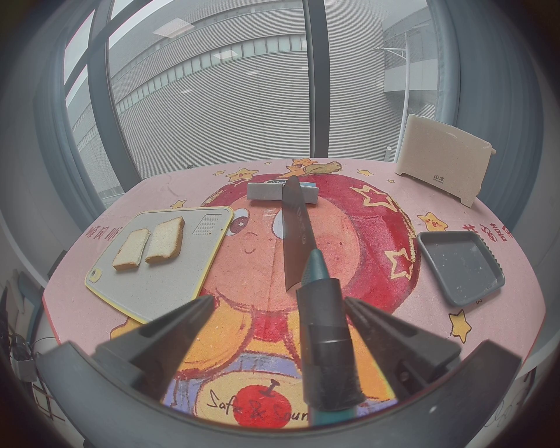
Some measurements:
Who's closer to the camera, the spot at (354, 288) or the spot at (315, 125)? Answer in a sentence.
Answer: Pretty sure it's the spot at (354, 288).
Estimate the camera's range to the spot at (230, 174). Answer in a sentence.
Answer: I'd estimate 0.383 metres.
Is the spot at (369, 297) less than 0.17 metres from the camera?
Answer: Yes
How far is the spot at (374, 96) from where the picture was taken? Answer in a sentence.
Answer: I'd estimate 0.511 metres.
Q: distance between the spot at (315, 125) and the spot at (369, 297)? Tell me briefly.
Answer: 0.688 metres
